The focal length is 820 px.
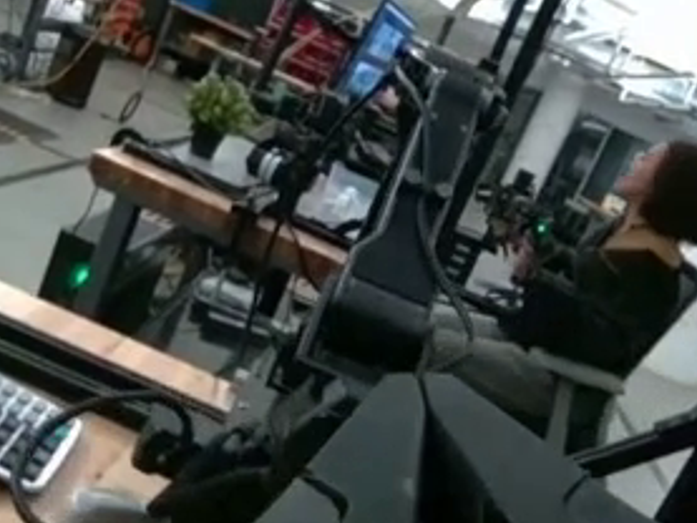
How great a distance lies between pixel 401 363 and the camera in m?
0.554

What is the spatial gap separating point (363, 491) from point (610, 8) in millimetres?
5606

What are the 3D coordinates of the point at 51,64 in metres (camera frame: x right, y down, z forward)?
(-2.117, -1.405, 5.830)

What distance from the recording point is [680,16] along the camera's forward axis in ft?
16.730

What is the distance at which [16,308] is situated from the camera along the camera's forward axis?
87.5 cm

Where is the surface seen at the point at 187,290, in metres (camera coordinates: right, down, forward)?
(-0.567, 0.103, 2.874)

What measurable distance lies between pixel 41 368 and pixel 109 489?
0.521 ft

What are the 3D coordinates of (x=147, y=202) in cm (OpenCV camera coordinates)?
(-45.0, -13.1, 182.8)

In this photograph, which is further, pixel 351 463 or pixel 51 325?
pixel 51 325

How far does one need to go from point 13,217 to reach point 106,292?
1.962 m

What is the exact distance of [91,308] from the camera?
1995 mm

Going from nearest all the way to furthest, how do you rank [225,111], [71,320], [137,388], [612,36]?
[137,388], [71,320], [225,111], [612,36]

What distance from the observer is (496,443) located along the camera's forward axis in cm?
8.2

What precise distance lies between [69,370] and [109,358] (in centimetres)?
7.0

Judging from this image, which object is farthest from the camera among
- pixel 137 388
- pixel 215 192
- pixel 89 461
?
pixel 215 192

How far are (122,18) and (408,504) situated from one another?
6.001 metres

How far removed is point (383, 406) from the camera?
0.301 feet

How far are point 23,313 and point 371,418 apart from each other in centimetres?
85.4

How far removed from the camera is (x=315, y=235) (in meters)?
1.920

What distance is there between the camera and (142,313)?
2.550m

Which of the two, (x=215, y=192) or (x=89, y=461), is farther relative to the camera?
(x=215, y=192)

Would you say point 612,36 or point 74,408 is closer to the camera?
point 74,408

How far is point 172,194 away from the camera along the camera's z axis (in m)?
1.819
